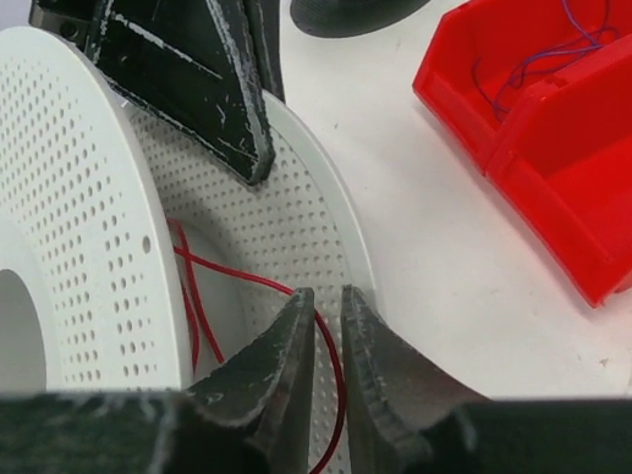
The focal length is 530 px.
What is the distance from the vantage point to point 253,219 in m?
0.181

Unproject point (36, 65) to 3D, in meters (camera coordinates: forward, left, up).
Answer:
(0.140, 0.073, 0.045)

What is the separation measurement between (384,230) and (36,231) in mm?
293

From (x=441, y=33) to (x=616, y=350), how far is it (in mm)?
261

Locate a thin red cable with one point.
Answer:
(230, 273)

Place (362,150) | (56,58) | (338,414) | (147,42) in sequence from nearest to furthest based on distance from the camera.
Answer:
(56,58) → (338,414) → (147,42) → (362,150)

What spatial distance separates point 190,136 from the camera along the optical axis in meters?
0.189

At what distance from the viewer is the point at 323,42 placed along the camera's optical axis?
593 mm

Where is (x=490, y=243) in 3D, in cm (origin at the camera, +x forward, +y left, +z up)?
(36.9, -12.4, -0.5)

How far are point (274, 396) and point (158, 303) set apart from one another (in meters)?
0.040

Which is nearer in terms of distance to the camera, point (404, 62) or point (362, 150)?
point (362, 150)

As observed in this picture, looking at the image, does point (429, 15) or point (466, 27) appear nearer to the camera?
point (466, 27)

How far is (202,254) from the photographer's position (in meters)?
0.200

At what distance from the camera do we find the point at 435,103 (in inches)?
16.57

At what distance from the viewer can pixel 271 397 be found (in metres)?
0.075

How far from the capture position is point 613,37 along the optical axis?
1.343 feet

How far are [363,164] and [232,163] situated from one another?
289mm

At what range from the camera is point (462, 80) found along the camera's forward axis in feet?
1.446
